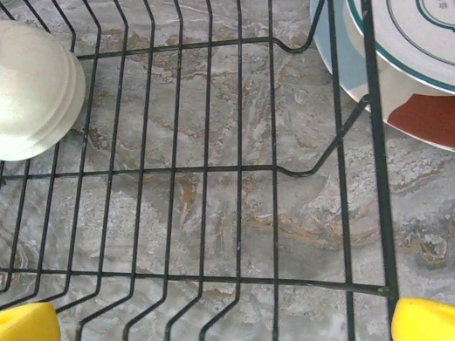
Q: Dragging the plates at pixel (438, 48) to the right in the image: toward the centre or away from the centre? Answer in JSON.
A: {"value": "away from the centre"}
Q: Suppose a robot must pull the cream bowl at pixel (14, 87), not push it, so it lines up with the image centre. Which side of the cream bowl at pixel (14, 87) should the gripper hold, left or right? Answer in JSON.
A: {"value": "right"}
Q: Which side edge, right or left, could the cream bowl at pixel (14, 87) reach only after the longer sideways trip? Answer in JSON.
A: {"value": "right"}
